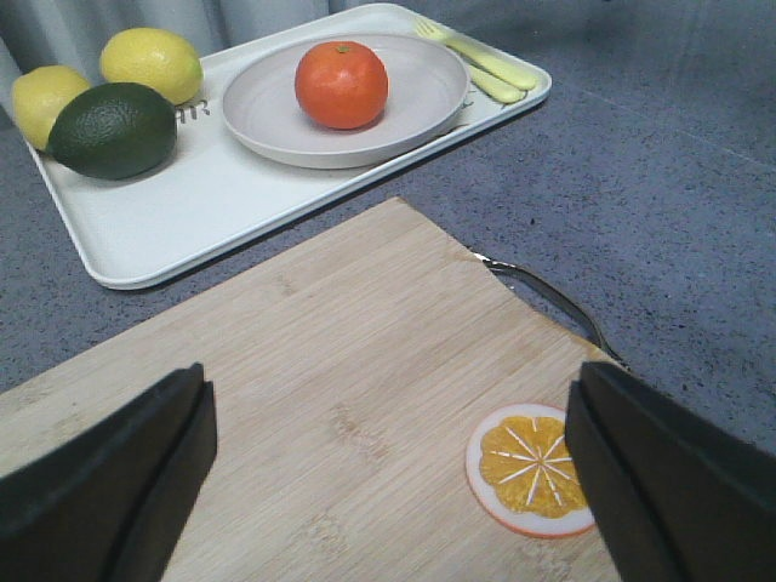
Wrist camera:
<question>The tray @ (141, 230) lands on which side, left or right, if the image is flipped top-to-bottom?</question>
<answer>Left.</answer>
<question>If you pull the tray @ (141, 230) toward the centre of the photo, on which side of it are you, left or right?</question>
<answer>Right.</answer>
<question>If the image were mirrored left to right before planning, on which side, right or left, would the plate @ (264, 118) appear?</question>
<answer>Right.</answer>
